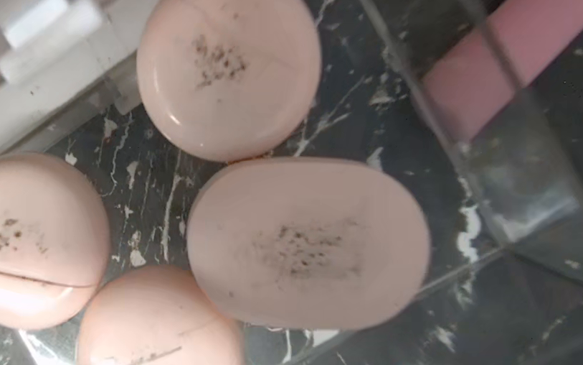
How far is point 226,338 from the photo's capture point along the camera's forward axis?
0.448 feet

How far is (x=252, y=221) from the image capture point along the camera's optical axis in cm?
12.5

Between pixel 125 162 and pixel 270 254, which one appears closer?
pixel 270 254

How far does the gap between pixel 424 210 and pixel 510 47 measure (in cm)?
6.2

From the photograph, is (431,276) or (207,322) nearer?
(207,322)

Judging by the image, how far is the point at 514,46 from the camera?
194 millimetres

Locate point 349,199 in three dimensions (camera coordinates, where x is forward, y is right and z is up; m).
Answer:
(0.129, 0.012, -0.004)

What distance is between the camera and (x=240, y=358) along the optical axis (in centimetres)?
14.0

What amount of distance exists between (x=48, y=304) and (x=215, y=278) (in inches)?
1.89

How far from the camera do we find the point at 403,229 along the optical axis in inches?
5.19

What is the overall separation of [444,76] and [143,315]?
131mm

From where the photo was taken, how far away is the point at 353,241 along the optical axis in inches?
5.10

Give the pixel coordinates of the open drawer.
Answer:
(528, 197)

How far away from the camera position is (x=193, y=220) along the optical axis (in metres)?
0.125

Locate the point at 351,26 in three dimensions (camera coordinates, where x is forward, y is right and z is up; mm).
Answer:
(203, 21, 58)

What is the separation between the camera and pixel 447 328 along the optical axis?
0.730ft
